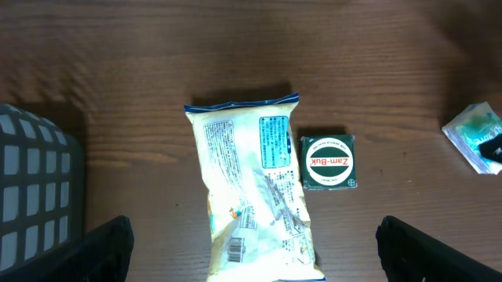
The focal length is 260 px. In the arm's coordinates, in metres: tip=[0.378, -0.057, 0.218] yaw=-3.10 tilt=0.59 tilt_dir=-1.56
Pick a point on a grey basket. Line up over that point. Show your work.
Grey basket: pixel (42, 165)
Where the gripper would land: (249, 194)
Error right in the picture: about -0.193 m
Error up in the picture: about 0.029 m
Picture right, in the arm's axes = (cos(yaw), sin(yaw)) = (cos(-3.10), sin(-3.10)) = (-0.999, -0.042)
Picture up, in the arm's axes = (-sin(yaw), cos(yaw)) = (0.042, -0.999)
Move = error right * picture right + error up * picture up = -0.193 * (-0.999, -0.042) + 0.029 * (0.042, -0.999) = (0.194, -0.021) m
Target = tip + move = (0.378, -0.057) + (0.194, -0.021) = (0.572, -0.078) m
Distance to move = sqrt(0.194^2 + (-0.021)^2) = 0.195 m
Lined up already (within 0.02 m)? 0.195 >= 0.02, so no
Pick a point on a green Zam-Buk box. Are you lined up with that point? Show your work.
Green Zam-Buk box: pixel (328, 160)
Where the gripper would land: (249, 194)
Error right in the picture: about 0.092 m
Error up in the picture: about 0.039 m
Picture right, in the arm's axes = (cos(yaw), sin(yaw)) = (cos(-3.10), sin(-3.10)) = (-0.999, -0.042)
Picture up, in the arm's axes = (-sin(yaw), cos(yaw)) = (0.042, -0.999)
Move = error right * picture right + error up * picture up = 0.092 * (-0.999, -0.042) + 0.039 * (0.042, -0.999) = (-0.090, -0.043) m
Target = tip + move = (0.378, -0.057) + (-0.090, -0.043) = (0.288, -0.100) m
Distance to move = sqrt((-0.090)^2 + (-0.043)^2) = 0.100 m
Lined up (within 0.02 m)? 0.100 >= 0.02, so no
